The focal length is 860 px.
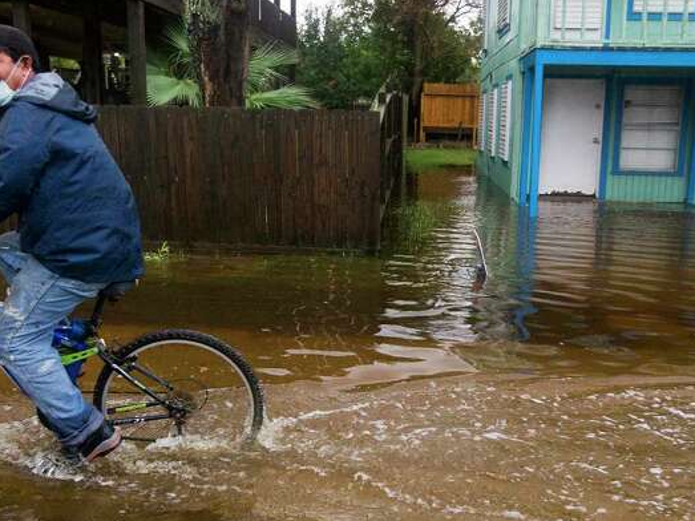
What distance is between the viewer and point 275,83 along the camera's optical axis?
625 inches

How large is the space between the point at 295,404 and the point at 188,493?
47.0 inches

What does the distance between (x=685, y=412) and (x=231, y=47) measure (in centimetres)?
697

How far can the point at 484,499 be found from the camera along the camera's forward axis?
11.9 ft

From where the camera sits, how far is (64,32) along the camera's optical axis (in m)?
21.9

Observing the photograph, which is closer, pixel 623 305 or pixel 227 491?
pixel 227 491

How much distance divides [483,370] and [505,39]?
14.2m

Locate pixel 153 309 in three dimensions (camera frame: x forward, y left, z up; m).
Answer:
(7.04, 1.59, -0.40)

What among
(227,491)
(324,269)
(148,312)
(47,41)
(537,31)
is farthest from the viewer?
(47,41)

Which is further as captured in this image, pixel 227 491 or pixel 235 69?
pixel 235 69

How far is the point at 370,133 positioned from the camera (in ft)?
30.0

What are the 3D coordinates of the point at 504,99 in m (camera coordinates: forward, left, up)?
(18.36, -3.35, 3.44)

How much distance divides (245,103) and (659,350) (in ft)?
19.5

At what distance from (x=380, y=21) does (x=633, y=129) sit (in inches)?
597

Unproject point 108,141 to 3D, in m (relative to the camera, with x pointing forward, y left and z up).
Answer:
(9.40, 2.60, 1.29)

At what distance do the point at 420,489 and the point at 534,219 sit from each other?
9631mm

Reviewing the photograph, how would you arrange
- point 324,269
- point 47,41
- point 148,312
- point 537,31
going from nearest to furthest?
point 148,312, point 324,269, point 537,31, point 47,41

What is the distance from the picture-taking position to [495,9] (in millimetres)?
20977

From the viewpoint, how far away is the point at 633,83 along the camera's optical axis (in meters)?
15.5

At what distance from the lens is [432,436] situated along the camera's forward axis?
430 centimetres

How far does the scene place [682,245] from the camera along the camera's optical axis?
35.2 feet

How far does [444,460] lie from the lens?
4.01 meters

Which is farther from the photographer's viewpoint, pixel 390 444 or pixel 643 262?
pixel 643 262
